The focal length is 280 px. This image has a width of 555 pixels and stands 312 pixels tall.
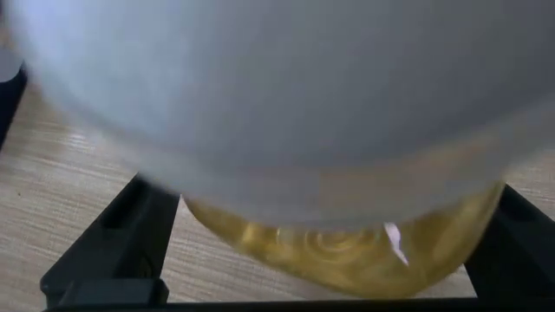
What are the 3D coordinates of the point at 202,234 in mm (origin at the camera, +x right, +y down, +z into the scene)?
(-53, 56, 201)

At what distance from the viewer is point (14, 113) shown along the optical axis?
0.871 ft

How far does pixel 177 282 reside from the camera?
0.641 feet

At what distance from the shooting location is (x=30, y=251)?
8.85 inches

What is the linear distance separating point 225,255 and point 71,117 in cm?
19.2

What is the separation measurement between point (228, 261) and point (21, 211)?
190 mm

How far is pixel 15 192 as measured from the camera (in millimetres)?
243

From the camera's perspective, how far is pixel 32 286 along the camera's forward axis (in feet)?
0.71

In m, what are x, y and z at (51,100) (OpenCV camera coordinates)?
(-0.214, -0.052, 0.266)

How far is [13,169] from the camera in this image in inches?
9.89

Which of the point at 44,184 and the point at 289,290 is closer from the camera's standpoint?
the point at 289,290

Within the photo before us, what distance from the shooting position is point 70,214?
22.7 cm

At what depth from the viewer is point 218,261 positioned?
7.62 inches

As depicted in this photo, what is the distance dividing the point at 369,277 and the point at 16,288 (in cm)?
28.4

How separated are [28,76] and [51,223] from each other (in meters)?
0.16

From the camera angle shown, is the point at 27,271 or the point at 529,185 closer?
the point at 529,185

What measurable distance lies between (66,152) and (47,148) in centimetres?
2.2

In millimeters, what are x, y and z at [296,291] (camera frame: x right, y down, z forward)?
(12, 87, 179)

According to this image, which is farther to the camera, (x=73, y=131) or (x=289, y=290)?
(x=73, y=131)

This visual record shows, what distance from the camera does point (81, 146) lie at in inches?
9.59

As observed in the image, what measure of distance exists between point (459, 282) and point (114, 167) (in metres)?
0.26
